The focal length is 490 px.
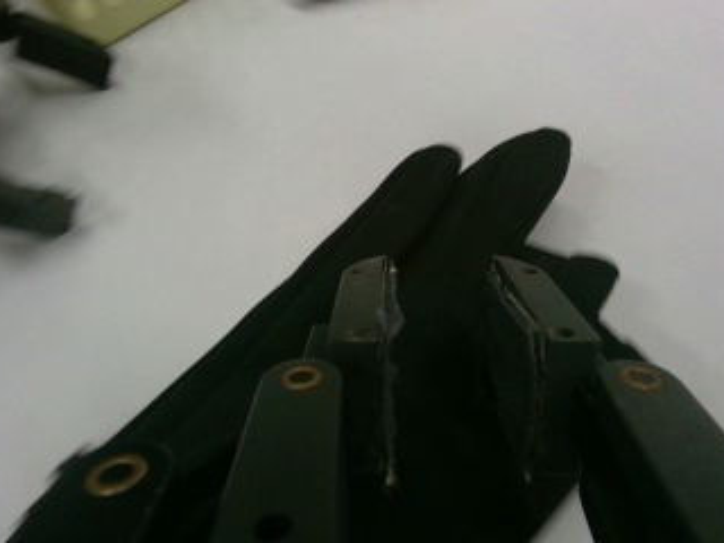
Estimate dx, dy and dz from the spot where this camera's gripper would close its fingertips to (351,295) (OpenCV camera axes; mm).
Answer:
(-19, -2, -23)

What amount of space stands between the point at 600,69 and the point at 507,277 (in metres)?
0.163

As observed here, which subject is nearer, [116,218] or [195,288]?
[195,288]

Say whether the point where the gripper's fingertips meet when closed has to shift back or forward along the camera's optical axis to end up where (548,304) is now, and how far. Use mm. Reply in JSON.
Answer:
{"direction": "back", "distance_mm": 30}

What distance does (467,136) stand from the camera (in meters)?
0.201

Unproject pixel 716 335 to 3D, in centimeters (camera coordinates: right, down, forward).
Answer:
(10.9, 2.0, 14.2)

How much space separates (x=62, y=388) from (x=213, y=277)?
63 millimetres

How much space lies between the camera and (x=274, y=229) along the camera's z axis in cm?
19.7

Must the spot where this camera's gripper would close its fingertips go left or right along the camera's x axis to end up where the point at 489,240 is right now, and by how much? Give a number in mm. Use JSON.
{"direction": "right", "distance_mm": 28}

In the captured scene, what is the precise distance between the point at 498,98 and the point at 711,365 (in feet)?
0.435

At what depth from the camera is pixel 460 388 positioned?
13.8 cm

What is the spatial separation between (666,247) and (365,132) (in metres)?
0.126

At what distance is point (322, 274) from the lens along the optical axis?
17.7 cm

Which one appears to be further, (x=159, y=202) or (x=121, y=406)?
(x=159, y=202)

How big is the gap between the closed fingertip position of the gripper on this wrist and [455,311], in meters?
0.049

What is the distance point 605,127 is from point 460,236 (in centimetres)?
8.0

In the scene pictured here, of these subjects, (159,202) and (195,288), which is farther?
(159,202)

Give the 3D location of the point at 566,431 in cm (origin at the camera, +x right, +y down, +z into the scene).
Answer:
(3.2, 2.5, 7.4)

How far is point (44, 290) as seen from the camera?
0.662 feet

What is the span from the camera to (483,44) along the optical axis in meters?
0.228

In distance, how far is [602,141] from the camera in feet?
0.615

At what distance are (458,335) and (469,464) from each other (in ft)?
0.134

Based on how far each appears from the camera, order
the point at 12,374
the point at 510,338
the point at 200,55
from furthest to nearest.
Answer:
1. the point at 200,55
2. the point at 12,374
3. the point at 510,338

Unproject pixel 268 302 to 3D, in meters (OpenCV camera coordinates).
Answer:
(-0.033, 0.011, 0.177)

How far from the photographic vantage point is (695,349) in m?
0.142

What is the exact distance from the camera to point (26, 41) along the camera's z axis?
0.239 metres

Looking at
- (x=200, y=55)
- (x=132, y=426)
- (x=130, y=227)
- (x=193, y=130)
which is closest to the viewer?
(x=132, y=426)
